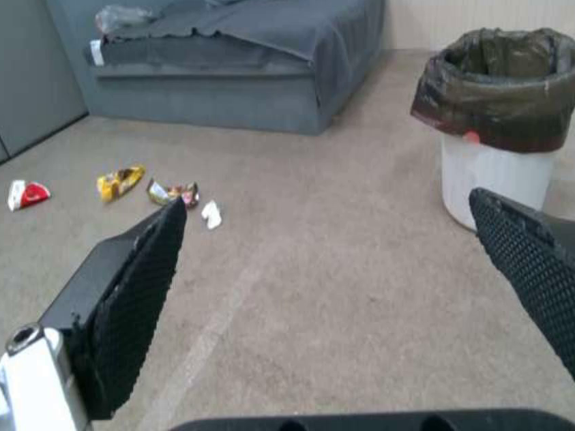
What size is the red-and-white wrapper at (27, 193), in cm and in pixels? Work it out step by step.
Real size: about 9.8 cm
Opposite edges: (23, 180), (31, 205)
Size in the image = sqrt((31 - 23)^2 + (205 - 180)^2) = 26 px
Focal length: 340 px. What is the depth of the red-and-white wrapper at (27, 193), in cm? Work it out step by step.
Distance from the camera = focal length * real size / size in the image = 340 * 9.8 / 26 = 128.2 cm
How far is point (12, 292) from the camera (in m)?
0.892
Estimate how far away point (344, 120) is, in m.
1.290
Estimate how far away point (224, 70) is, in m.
1.258
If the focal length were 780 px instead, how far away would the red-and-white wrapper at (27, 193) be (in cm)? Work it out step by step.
Distance from the camera = focal length * real size / size in the image = 780 * 9.8 / 26 = 294.0 cm
